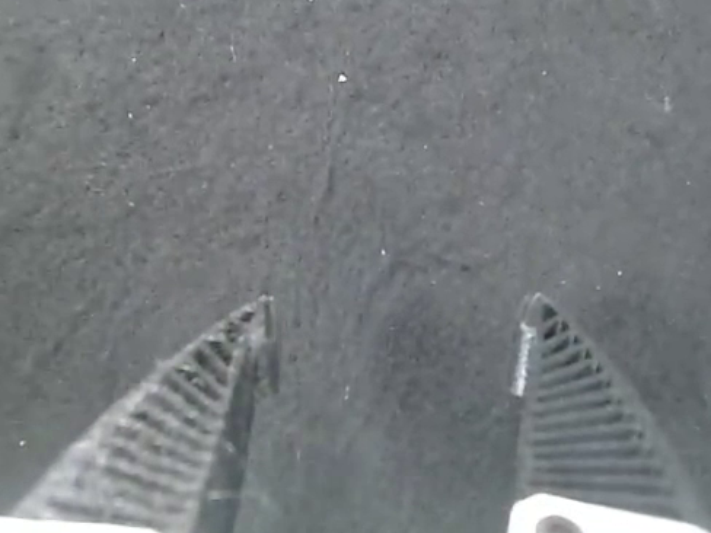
Prompt: From where this photo was taken, how far away is pixel x=509, y=162, in centimeters?
Response: 16.9 cm

Prompt: How far apart are pixel x=111, y=236 and pixel x=509, y=162 in real space, point to point, in centimeters?
Response: 10.3 cm

Prompt: camera to pixel x=367, y=468 distance pls
In centimeters, please.
Response: 16.4 cm

Prompt: Give me the depth of pixel x=42, y=236. In centimeters, please.
Response: 16.6 cm

